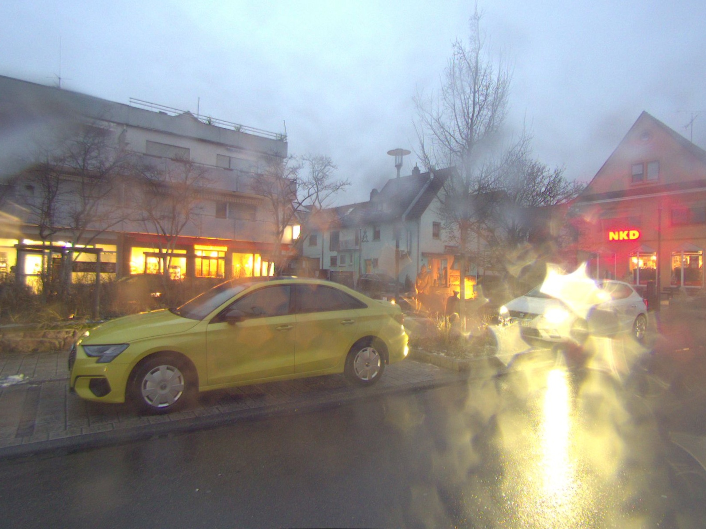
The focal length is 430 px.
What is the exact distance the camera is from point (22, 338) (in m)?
7.29

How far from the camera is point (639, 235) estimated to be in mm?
32695

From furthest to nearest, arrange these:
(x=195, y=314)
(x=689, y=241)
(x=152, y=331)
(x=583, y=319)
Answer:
1. (x=689, y=241)
2. (x=583, y=319)
3. (x=195, y=314)
4. (x=152, y=331)

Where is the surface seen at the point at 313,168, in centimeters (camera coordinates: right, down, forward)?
(-99, -228, 1069)

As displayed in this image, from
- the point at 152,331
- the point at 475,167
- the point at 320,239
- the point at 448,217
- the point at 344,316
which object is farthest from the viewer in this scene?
the point at 320,239

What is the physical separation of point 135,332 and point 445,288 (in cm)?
1271

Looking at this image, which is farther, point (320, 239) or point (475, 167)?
point (320, 239)

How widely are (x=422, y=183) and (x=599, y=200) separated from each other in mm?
31250

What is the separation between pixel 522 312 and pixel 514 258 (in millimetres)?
10395

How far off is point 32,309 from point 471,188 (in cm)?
908

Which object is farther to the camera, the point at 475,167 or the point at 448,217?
the point at 448,217

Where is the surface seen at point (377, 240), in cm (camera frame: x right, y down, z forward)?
(220, -216, 4066)

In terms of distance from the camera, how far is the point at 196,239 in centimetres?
2440

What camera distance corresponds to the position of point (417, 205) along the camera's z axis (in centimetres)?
3724

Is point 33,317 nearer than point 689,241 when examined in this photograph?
Yes

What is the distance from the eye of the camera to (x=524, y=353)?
26.4 feet

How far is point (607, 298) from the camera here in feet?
33.2

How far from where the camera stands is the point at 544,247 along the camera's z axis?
60.4 ft

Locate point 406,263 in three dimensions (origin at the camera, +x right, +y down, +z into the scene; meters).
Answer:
(4.58, -0.10, 37.87)

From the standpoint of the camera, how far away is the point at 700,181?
29.8 m

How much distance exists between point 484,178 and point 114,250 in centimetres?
2119

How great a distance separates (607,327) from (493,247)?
357 inches

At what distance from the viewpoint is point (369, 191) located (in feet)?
155
